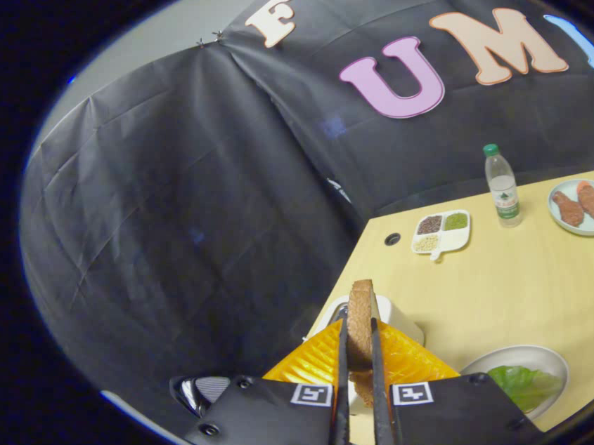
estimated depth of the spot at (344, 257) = 93.3 centimeters
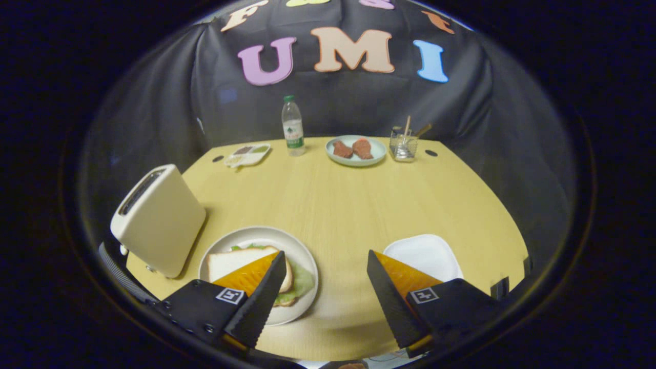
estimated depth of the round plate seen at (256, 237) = 27.1 centimeters
